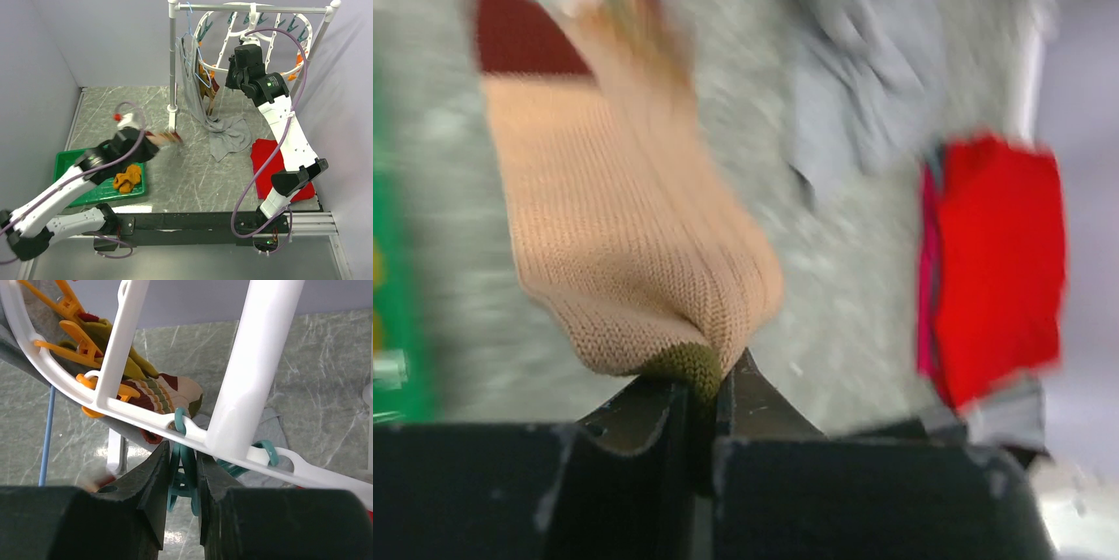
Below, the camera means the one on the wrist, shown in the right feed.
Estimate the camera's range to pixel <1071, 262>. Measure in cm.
~70.4 centimeters
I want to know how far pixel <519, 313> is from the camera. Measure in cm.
~34.5 centimeters
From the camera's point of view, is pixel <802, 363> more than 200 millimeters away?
Yep
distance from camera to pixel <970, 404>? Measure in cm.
~58.1 centimeters
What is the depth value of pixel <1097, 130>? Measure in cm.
~67.3 centimeters
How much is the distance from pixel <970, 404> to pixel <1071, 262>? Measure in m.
~0.282 meters
